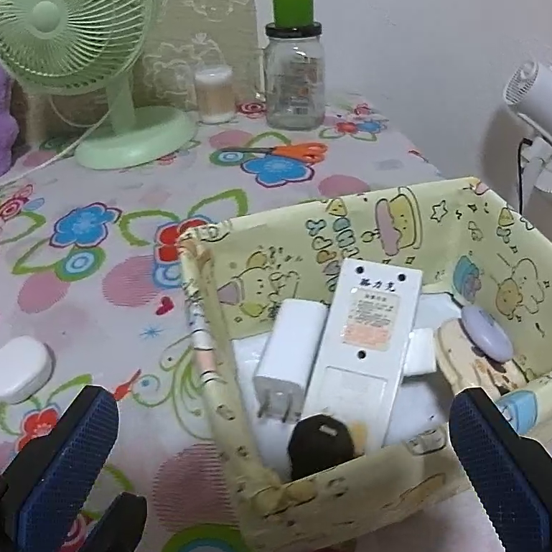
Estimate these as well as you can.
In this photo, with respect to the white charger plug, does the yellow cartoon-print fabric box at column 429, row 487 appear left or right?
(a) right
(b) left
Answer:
a
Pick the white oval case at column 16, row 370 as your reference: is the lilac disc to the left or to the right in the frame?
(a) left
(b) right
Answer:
b
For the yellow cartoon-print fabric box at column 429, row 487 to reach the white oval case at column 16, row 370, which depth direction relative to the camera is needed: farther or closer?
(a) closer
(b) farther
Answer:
b
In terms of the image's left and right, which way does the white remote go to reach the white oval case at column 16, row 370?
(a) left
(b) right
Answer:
a
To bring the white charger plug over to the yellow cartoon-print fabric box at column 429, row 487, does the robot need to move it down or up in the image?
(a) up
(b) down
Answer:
b
